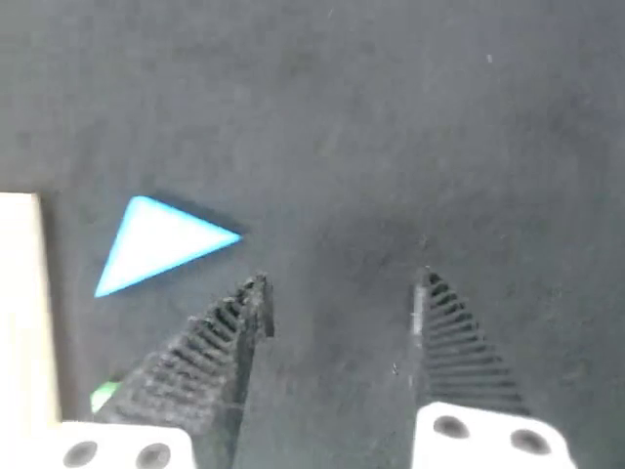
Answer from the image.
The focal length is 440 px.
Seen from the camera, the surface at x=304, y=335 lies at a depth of 6 inches.
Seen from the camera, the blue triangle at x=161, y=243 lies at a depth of 5 inches.
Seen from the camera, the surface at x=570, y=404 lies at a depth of 6 inches.
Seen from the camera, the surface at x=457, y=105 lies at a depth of 6 inches.
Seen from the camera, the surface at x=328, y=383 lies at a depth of 6 inches.
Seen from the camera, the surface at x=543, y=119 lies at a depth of 6 inches.
